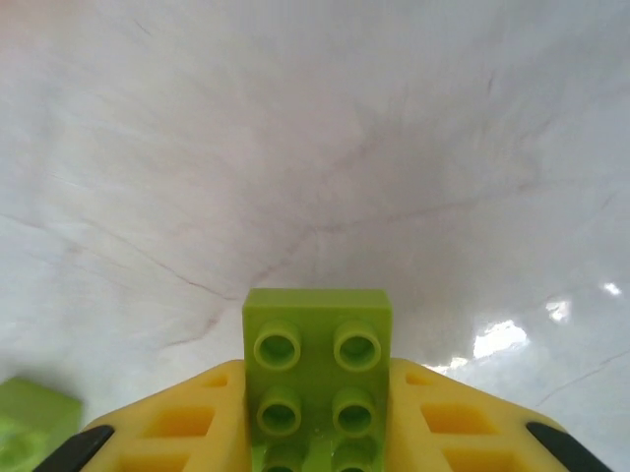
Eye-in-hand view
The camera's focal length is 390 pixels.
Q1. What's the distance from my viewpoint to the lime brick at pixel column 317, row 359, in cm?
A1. about 8.3 centimeters

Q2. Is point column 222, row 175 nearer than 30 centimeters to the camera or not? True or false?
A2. true

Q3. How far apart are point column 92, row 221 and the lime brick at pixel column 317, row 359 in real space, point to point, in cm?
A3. about 9.2 centimeters

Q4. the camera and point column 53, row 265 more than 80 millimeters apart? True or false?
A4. true

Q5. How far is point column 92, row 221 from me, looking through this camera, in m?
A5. about 0.127 meters

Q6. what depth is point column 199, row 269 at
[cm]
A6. about 12.3 centimeters

